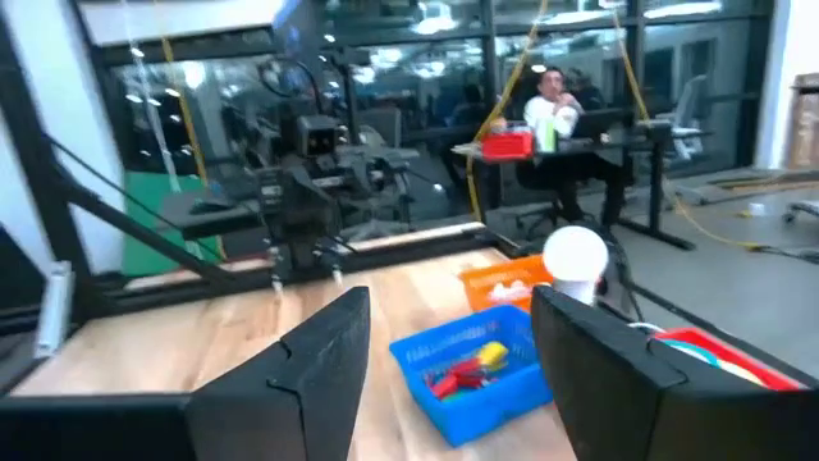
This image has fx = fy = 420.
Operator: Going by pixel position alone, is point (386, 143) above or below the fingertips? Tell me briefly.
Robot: Point (386, 143) appears above the fingertips in the photo.
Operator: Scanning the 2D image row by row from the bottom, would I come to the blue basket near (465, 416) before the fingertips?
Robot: Yes.
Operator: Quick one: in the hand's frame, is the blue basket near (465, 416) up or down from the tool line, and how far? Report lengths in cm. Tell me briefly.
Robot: Shift 21.3 cm down.
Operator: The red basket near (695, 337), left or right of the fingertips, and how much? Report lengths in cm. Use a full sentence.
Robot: Taken left-right from the claw, the red basket near (695, 337) is located 24.7 cm to the right.
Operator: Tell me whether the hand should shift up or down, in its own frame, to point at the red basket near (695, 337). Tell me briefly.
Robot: Go down.
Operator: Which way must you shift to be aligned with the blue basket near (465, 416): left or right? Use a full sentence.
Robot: In the photo, the blue basket near (465, 416) is found to the right of the gripper.
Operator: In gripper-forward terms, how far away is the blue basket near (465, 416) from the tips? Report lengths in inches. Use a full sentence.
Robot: The approach-axis offset between the TCP and the blue basket near (465, 416) is 6.9 in.
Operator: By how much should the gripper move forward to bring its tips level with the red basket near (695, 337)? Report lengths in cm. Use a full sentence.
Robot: For the fingertips to be even with the red basket near (695, 337), the arm must advance 22.7 cm.
